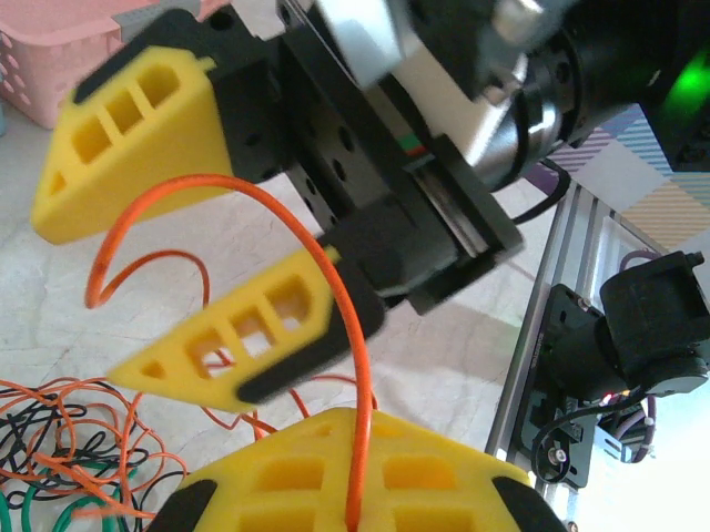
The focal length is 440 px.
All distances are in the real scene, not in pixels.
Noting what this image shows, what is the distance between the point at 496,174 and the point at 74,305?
0.267m

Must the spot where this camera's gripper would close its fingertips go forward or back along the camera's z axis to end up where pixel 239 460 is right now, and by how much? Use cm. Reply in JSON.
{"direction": "back", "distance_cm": 2.4}

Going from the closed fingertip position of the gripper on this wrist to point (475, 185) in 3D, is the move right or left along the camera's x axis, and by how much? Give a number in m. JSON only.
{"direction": "right", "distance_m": 0.029}

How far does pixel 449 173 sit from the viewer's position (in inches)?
4.01

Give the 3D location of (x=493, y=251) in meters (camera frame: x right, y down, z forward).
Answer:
(0.034, -0.004, 0.102)

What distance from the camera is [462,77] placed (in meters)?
0.069

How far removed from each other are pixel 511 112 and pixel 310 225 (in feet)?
0.892

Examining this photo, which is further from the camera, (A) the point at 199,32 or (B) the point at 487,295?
(B) the point at 487,295

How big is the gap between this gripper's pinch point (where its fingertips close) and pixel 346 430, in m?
0.016

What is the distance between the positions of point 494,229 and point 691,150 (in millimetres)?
96

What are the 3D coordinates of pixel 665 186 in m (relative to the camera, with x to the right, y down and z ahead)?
(0.412, -0.105, 0.561)

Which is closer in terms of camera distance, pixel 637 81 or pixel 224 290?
pixel 637 81

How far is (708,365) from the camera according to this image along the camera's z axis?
29.3 centimetres

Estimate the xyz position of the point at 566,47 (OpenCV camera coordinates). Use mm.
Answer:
(65, -65, 128)

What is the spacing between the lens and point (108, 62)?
112mm

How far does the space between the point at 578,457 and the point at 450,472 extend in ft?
1.193

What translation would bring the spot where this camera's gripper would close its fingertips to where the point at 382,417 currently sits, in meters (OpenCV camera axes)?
(0.006, -0.007, -0.010)

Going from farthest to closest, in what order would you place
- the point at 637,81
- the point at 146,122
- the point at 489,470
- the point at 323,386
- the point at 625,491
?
the point at 625,491 → the point at 323,386 → the point at 637,81 → the point at 146,122 → the point at 489,470

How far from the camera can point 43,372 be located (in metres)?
0.251

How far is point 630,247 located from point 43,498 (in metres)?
0.657

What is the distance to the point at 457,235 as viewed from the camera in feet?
0.337

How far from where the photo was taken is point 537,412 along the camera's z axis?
36.8cm

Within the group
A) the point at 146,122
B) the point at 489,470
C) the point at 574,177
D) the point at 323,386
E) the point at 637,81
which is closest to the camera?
the point at 489,470

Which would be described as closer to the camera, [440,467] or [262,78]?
[440,467]

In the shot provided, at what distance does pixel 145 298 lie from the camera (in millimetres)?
295

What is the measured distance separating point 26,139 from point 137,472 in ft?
0.831

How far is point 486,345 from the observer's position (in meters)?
0.393
